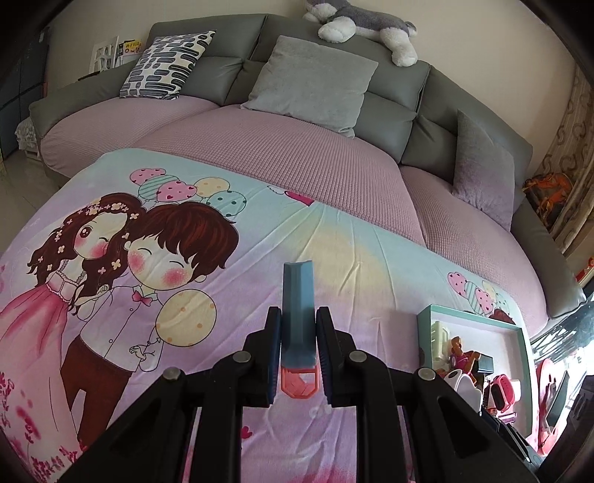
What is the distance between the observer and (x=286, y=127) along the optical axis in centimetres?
58.9

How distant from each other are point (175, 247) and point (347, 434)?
277 mm

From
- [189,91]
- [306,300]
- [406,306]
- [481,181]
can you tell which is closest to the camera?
[306,300]

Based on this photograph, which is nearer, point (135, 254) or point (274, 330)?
point (274, 330)

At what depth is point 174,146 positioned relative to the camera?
16.61 inches

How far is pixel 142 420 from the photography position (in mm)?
43

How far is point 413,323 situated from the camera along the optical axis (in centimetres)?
26.8

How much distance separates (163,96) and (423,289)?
107.5cm

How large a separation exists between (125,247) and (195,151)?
29.8 centimetres

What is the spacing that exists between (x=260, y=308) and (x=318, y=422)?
0.132 m

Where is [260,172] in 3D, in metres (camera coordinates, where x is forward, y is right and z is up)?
(0.423, -0.069, 0.163)

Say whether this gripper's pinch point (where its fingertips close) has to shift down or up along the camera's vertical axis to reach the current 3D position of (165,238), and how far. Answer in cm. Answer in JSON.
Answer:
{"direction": "up", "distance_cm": 5.6}

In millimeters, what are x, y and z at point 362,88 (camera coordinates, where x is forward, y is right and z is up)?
(647, 246, 613)

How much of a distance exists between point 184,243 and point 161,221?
2.11 inches

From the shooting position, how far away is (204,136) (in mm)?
470

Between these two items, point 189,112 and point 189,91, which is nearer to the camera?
point 189,112

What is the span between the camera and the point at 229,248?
0.269 m

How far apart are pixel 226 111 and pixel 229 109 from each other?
4.0 centimetres

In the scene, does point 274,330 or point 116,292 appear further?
point 116,292

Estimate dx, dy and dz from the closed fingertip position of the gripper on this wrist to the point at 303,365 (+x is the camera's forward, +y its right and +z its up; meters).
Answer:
(-0.028, 0.004, -0.019)

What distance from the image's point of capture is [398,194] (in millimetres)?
529

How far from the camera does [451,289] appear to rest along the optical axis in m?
0.329

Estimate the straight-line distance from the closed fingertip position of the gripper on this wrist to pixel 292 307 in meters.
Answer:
0.016

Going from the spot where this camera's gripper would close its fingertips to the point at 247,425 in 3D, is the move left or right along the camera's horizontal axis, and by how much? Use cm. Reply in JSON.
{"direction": "left", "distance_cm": 4.2}

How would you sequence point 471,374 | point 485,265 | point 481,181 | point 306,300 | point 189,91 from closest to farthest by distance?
1. point 306,300
2. point 471,374
3. point 485,265
4. point 481,181
5. point 189,91

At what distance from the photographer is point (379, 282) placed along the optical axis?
297 millimetres

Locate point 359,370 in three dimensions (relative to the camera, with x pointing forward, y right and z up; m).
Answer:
(0.070, 0.022, -0.040)
